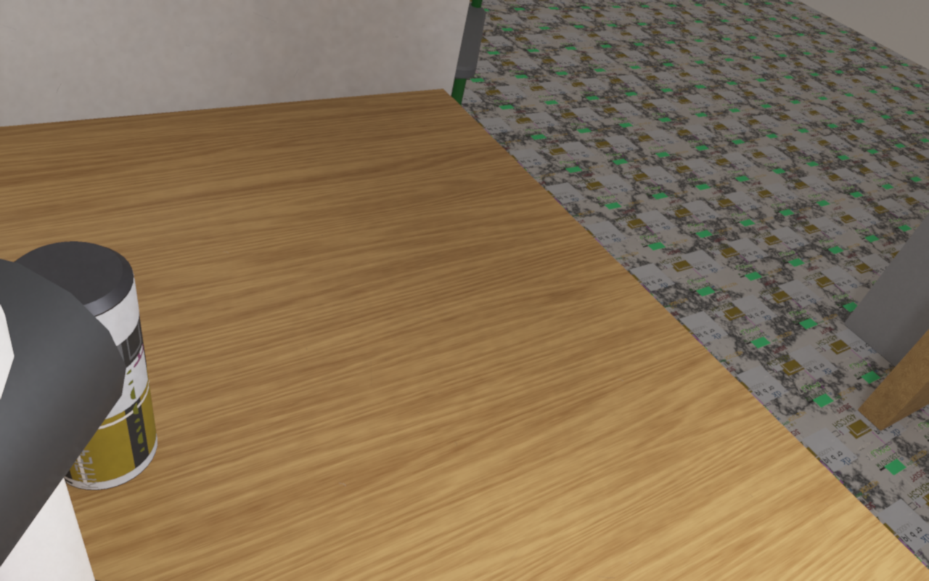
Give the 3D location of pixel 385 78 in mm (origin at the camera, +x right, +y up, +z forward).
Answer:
(-86, 229, 767)

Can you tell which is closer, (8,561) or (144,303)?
(8,561)

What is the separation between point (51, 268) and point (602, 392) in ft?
1.154

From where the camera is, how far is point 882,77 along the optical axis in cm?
355.8

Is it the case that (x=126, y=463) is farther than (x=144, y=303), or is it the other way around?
(x=144, y=303)

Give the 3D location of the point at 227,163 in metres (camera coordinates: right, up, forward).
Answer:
(-0.208, 0.111, 0.626)

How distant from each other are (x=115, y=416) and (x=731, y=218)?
2.156m

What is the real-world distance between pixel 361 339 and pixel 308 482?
0.120 meters

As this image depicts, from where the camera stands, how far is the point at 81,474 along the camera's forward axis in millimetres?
367

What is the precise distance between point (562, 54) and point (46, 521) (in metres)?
2.999

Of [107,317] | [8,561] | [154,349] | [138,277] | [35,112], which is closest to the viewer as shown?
[8,561]

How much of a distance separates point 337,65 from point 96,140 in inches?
9.49

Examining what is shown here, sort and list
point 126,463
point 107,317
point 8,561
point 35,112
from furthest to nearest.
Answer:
1. point 35,112
2. point 126,463
3. point 107,317
4. point 8,561

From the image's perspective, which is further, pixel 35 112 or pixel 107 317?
pixel 35 112

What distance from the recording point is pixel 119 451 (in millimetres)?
365

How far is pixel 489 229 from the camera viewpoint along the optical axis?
24.82 inches

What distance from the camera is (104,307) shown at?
306 mm

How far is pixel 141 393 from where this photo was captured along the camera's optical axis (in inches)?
14.14

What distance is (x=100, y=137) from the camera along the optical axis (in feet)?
2.026

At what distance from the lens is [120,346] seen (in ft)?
1.066

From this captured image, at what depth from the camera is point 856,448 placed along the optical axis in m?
1.591

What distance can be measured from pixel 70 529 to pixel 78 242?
0.512ft

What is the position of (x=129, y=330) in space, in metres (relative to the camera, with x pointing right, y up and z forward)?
(-0.154, -0.019, 0.327)
